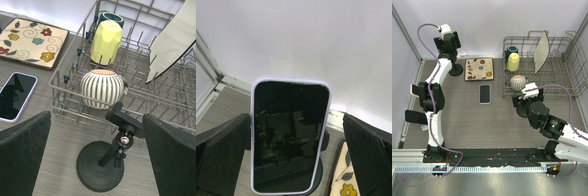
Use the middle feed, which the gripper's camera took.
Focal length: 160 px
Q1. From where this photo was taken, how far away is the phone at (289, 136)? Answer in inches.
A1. About 6.3 in

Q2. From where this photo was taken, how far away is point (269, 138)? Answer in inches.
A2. About 6.3 in

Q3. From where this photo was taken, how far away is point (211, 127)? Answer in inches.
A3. About 15.3 in

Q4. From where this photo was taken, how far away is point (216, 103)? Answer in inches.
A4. About 16.4 in

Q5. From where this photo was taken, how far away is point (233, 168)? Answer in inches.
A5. About 4.5 in

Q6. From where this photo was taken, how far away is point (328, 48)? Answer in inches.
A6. About 10.2 in

